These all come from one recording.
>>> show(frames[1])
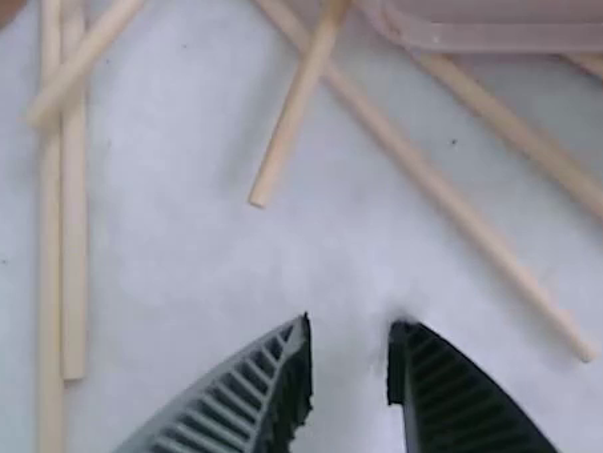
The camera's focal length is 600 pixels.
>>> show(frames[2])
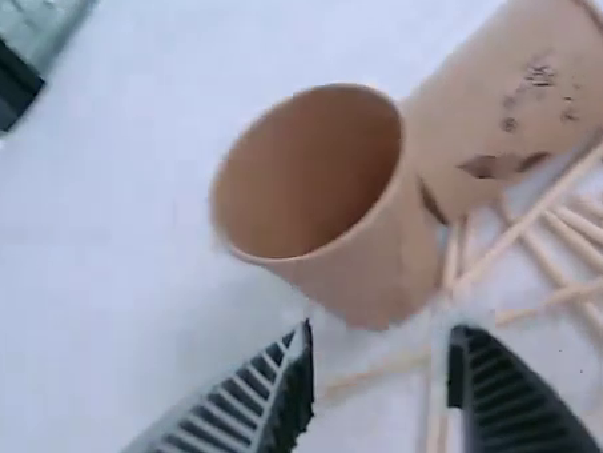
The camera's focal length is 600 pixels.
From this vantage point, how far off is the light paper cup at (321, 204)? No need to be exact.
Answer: ~222 mm
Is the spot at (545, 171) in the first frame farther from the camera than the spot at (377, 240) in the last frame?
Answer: No
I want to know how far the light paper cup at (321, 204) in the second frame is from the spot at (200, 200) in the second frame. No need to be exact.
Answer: ~92 mm
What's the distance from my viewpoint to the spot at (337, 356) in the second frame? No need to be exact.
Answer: ~214 mm
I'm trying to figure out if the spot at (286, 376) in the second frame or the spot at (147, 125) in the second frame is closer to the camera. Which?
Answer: The spot at (286, 376) in the second frame
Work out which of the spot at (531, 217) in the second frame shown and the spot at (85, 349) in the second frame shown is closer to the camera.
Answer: The spot at (531, 217) in the second frame shown
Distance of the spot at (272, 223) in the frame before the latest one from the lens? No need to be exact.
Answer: ~145 mm
